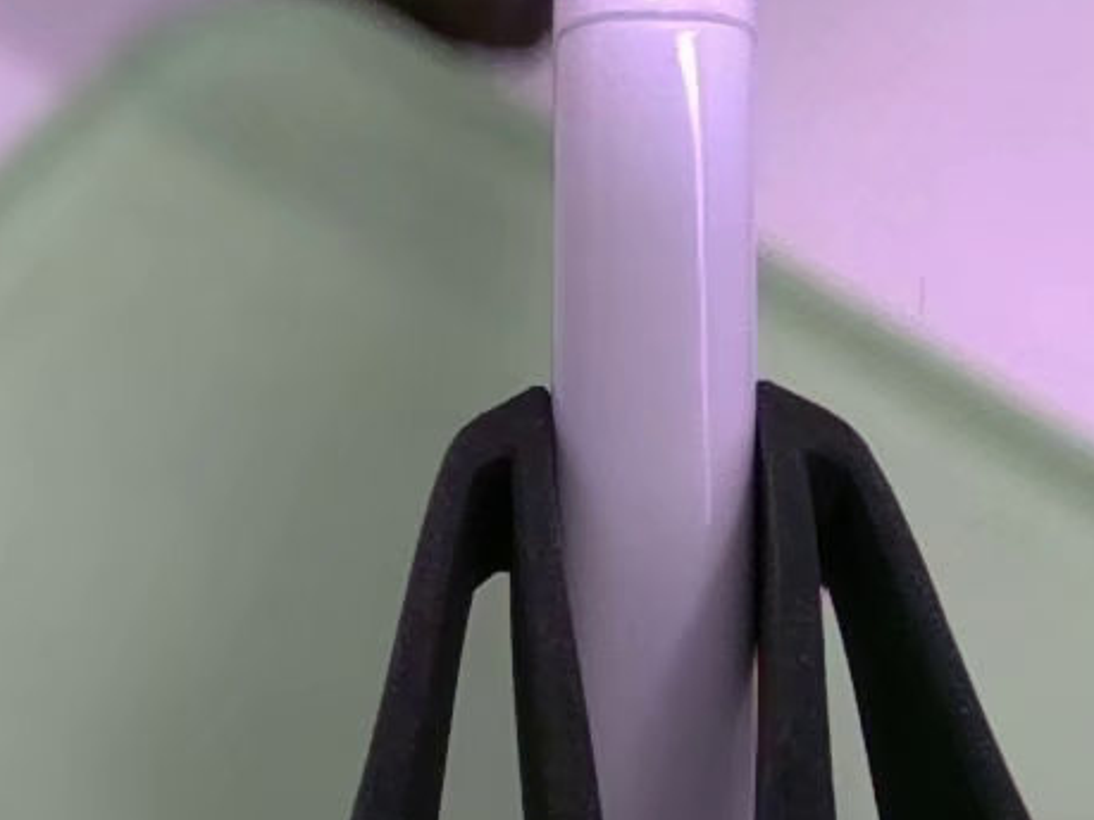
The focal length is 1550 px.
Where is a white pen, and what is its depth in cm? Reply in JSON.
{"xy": [654, 361], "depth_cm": 11.7}
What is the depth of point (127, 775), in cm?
25.2
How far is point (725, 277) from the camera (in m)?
0.118
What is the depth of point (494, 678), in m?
0.259
